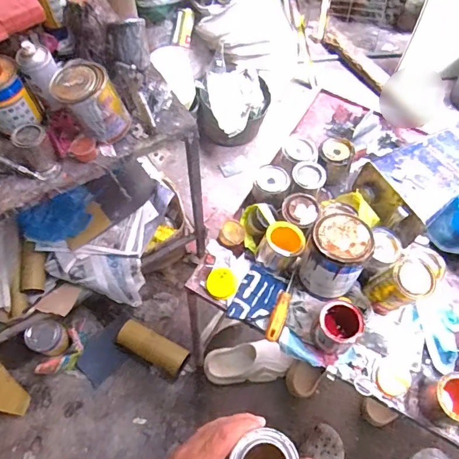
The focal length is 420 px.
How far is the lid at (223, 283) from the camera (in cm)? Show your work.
Edge pixels: (221, 267), (221, 300)
Physical size ~ 6.1 cm
Size in pixels = 300 - 267 = 33 px
Distance from the camera = focal length * physical size / size in pixels = 420 * 6.1 / 33 = 77.6 cm
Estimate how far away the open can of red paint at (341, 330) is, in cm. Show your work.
Edge pixels: (338, 299), (338, 354)
Physical size ~ 9.2 cm
Size in pixels = 354 - 299 = 55 px
Distance from the camera = focal length * physical size / size in pixels = 420 * 9.2 / 55 = 70.3 cm
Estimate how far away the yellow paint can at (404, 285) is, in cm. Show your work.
Edge pixels: (369, 302), (430, 268)
Physical size ~ 12.2 cm
Size in pixels = sqrt((430 - 369)**2 + (302 - 268)**2) = 70 px
Distance from the camera = focal length * physical size / size in pixels = 420 * 12.2 / 70 = 73.2 cm
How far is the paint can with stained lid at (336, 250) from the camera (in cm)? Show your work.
Edge pixels: (356, 216), (310, 294)
Physical size ~ 16.0 cm
Size in pixels = sqrt((356 - 310)**2 + (294 - 216)**2) = 91 px
Distance from the camera = focal length * physical size / size in pixels = 420 * 16.0 / 91 = 73.8 cm
